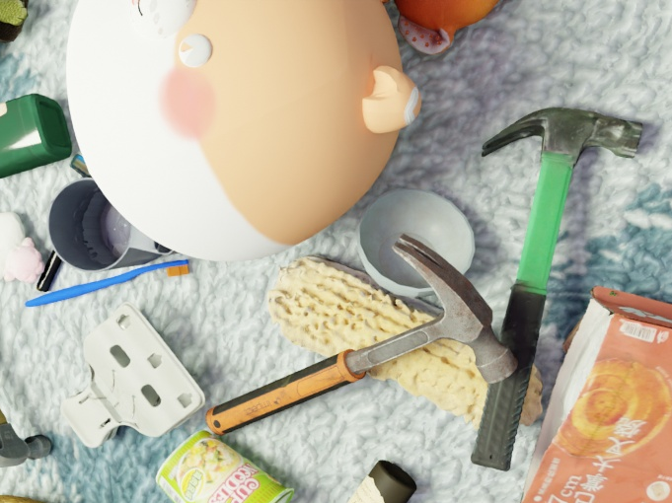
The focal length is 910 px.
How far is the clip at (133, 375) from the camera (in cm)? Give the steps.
Edges: (88, 334), (165, 433)
Physical size across the view ≈ 12.5 cm
Size in pixels = √((165 − 88)² + (433 − 334)²) = 125 px
Depth = focal length × physical size / size in pixels = 910 × 12.5 / 125 = 91.0 cm
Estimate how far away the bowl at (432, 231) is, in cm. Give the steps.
Edges: (358, 243), (475, 243)
Physical size across the view ≈ 10.5 cm
Size in pixels = 475 − 358 = 117 px
Depth = focal length × physical size / size in pixels = 910 × 10.5 / 117 = 81.7 cm
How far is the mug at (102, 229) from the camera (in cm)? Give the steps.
Edges: (67, 185), (151, 261)
Physical size across the view ≈ 10.6 cm
Size in pixels = √((151 − 67)² + (261 − 185)²) = 113 px
Depth = focal length × physical size / size in pixels = 910 × 10.6 / 113 = 85.4 cm
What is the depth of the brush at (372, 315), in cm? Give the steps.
Edges: (273, 285), (542, 408)
Physical size across the view ≈ 27.3 cm
Size in pixels = √((542 − 273)² + (408 − 285)²) = 296 px
Depth = focal length × physical size / size in pixels = 910 × 27.3 / 296 = 83.9 cm
